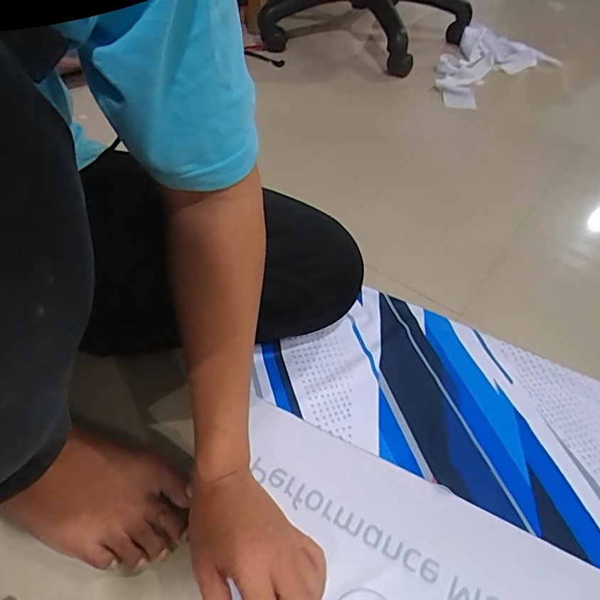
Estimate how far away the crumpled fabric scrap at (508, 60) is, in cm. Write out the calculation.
Opposite edges: (443, 103), (542, 52)
Physical size ~ 26.4 cm
Apparent size = sqrt((542 - 443)**2 + (103 - 52)**2) = 111 px
Focal length ~ 460 px
Distance from the camera = focal length * physical size / apparent size = 460 * 26.4 / 111 = 109.4 cm
